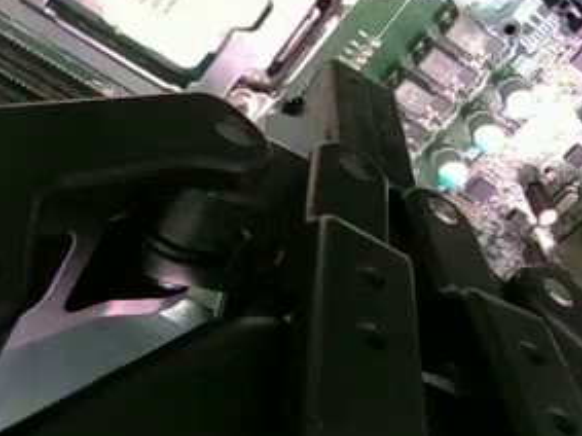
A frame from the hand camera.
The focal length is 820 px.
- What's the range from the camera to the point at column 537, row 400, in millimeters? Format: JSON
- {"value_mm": 87}
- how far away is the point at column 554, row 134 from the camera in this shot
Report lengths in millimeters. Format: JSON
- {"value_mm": 223}
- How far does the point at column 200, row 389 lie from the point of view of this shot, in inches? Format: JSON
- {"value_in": 3.1}
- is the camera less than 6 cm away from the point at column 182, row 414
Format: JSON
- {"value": false}
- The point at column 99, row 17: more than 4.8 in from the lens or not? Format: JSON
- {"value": true}
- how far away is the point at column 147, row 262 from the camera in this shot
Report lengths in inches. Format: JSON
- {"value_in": 4.4}
